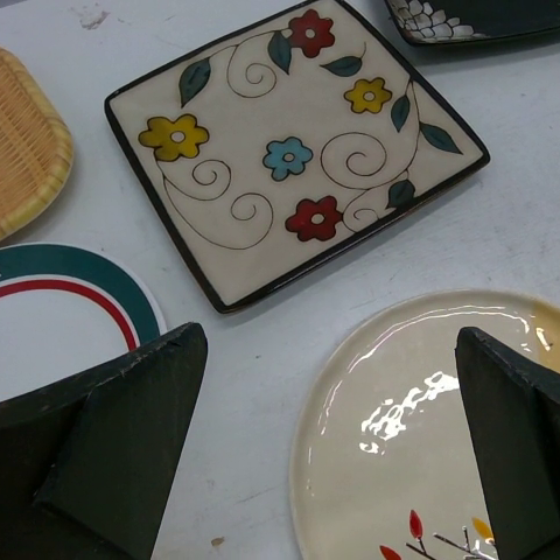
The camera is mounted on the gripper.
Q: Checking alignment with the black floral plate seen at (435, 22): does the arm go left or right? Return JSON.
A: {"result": "right"}
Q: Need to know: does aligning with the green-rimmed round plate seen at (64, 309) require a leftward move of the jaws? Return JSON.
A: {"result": true}
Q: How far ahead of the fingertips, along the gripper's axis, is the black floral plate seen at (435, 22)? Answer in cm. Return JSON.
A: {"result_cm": 32.1}
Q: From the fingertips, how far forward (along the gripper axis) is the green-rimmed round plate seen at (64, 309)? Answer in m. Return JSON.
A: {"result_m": 0.089}
